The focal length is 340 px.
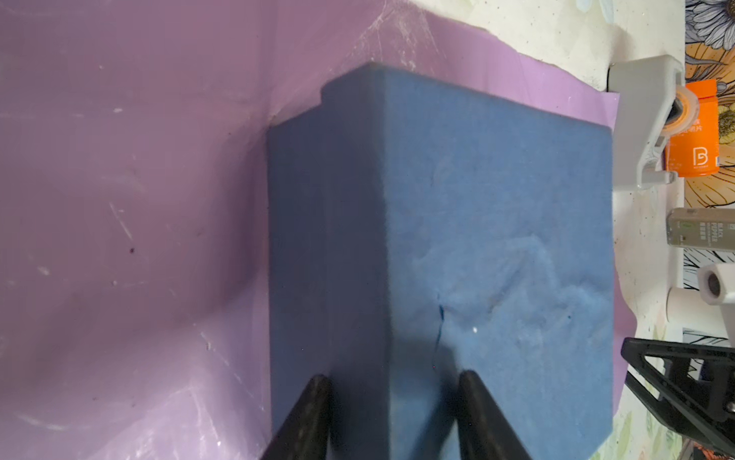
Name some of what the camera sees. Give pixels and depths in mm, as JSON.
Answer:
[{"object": "box", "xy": [473, 223], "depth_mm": 90}, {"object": "paper", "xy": [79, 172], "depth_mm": 105}]

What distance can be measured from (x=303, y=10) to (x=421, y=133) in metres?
0.094

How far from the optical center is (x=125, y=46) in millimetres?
107

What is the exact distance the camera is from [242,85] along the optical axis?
126 mm

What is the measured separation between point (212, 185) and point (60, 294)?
0.049 meters

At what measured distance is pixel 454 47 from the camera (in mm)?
186

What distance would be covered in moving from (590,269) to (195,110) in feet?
0.531

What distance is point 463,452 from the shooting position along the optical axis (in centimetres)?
8.6

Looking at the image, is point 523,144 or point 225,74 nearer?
point 523,144

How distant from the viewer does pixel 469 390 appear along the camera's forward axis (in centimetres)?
8.7

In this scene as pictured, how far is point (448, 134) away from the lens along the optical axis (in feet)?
0.271

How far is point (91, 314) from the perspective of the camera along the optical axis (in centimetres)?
11.0

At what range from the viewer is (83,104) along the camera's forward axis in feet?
0.340

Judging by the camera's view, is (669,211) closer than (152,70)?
No

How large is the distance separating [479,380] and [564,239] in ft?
0.211

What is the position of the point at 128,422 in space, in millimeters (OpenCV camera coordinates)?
(-74, 56, 118)

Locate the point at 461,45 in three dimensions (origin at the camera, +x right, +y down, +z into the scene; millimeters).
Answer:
(56, -102, 190)

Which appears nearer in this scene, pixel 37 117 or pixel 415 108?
pixel 415 108
